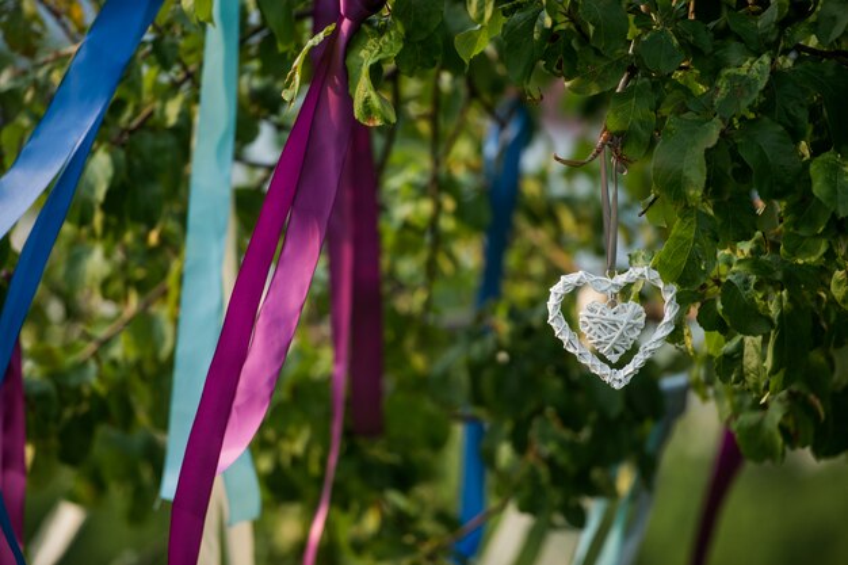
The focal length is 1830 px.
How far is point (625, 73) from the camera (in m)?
1.431
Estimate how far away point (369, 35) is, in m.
1.464
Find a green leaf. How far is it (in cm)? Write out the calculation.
Location: (362, 73)
Opposite edges: (369, 125), (373, 29)
Size in the image = sqrt((373 - 369)**2 + (125 - 29)**2) = 96 px
Actual size ~ 7.5 cm
Distance from the camera = focal length * actual size / size in the image = 1830 * 7.5 / 96 = 143.0 cm
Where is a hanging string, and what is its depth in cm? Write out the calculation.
Location: (608, 209)
Opposite edges: (604, 144), (611, 275)
Size in the image = sqrt((611 - 604)**2 + (275 - 144)**2) = 131 px
Actual size ~ 10.5 cm
Distance from the camera = focal length * actual size / size in the image = 1830 * 10.5 / 131 = 146.7 cm
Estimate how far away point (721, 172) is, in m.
1.367
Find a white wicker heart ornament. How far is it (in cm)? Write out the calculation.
Location: (611, 323)
Opposite edges: (547, 319), (673, 325)
Size in the image = sqrt((673 - 547)**2 + (325 - 319)**2) = 126 px
Actual size ~ 9.8 cm
Distance from the camera = focal length * actual size / size in the image = 1830 * 9.8 / 126 = 142.3 cm
